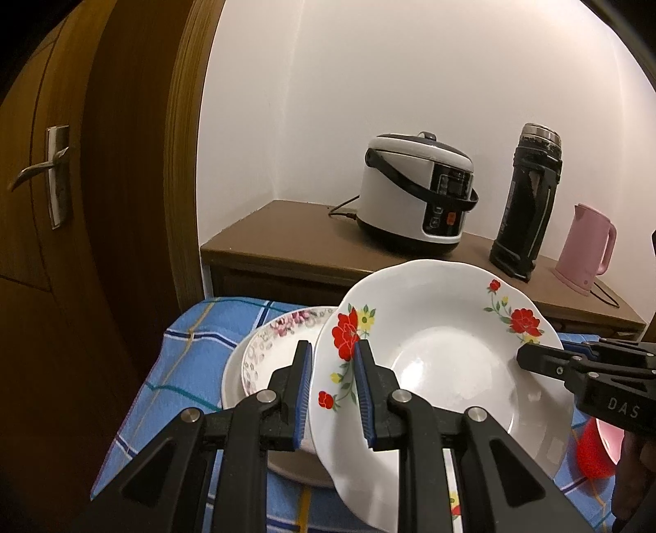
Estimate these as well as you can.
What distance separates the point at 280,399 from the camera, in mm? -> About 78 mm.
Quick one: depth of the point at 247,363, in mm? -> About 195 mm.
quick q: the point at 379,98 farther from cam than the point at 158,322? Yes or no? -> Yes.
